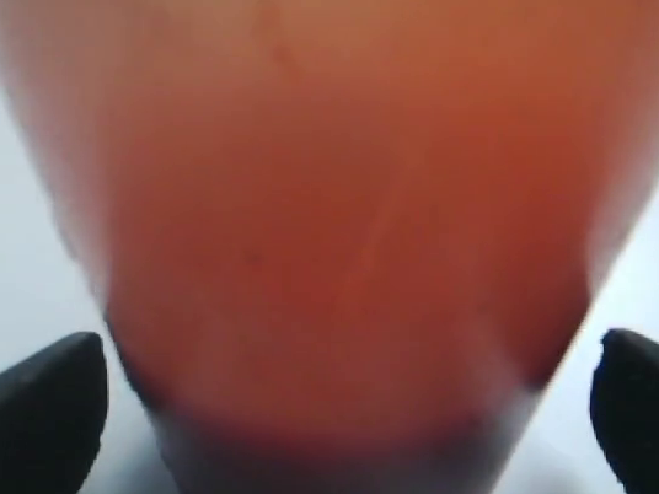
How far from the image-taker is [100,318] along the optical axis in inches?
6.26

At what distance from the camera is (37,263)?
0.558ft

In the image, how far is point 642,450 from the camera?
0.094 meters

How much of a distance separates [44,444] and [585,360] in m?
0.125

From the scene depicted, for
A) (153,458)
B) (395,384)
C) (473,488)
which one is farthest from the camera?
(153,458)

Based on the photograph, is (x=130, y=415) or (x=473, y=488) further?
(x=130, y=415)

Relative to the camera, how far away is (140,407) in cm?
14.4

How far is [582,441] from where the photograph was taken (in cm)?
14.1

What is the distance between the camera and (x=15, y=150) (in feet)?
0.658

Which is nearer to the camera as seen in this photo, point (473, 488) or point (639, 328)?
point (473, 488)

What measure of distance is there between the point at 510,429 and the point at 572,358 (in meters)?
0.078

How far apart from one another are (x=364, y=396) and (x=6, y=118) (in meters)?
0.198

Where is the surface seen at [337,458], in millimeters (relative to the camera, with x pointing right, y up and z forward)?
(1, -24, 70)

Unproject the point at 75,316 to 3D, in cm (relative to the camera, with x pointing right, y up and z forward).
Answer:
(-6.5, -1.8, 15.9)

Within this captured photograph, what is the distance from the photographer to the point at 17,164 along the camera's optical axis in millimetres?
196

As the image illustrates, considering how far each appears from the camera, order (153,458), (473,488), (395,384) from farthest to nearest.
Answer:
(153,458), (473,488), (395,384)

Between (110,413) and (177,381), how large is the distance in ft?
0.280

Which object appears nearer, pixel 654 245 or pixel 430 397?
pixel 430 397

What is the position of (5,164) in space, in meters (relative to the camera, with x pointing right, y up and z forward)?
(-0.102, 0.026, 0.196)

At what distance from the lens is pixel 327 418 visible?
64mm

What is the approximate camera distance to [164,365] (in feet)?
0.218

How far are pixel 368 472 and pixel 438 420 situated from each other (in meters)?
0.012
